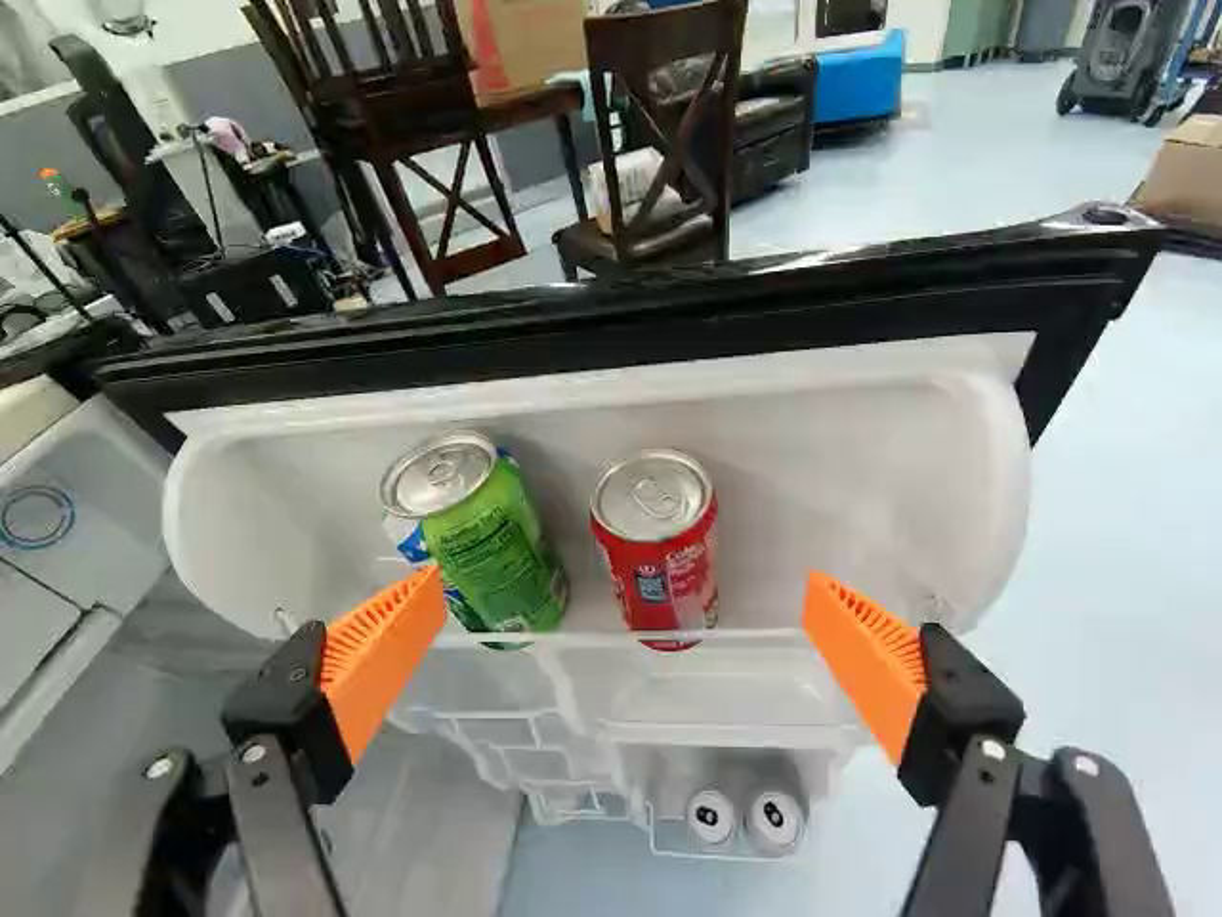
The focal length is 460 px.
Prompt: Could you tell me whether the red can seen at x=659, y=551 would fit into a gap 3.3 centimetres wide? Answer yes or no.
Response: No.

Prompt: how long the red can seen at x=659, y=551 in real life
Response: 10.2 centimetres.

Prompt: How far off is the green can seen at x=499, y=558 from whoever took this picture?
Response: 21.0 centimetres.

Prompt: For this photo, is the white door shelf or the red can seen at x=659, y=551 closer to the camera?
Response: The red can.

